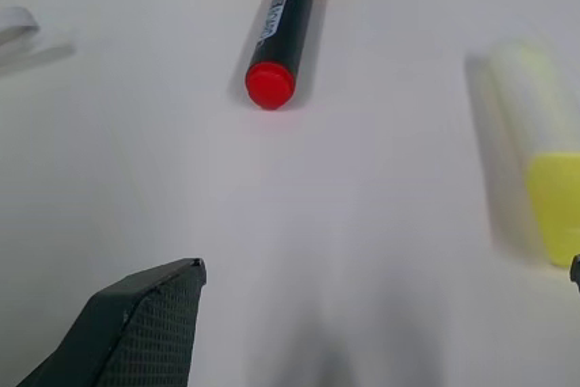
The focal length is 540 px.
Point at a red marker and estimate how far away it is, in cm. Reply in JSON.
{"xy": [270, 79], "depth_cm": 20.2}
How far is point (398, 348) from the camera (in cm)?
14.4
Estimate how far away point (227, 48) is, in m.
0.24
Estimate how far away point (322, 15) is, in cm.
26.6
